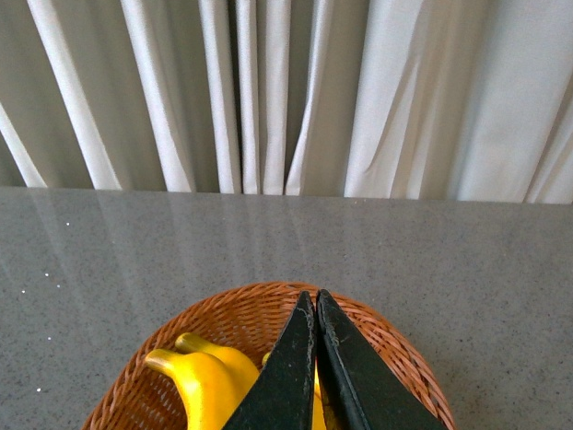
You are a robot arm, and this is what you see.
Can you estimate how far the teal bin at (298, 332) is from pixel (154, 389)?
Not found
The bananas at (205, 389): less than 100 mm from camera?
No
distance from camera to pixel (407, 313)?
Around 398 mm
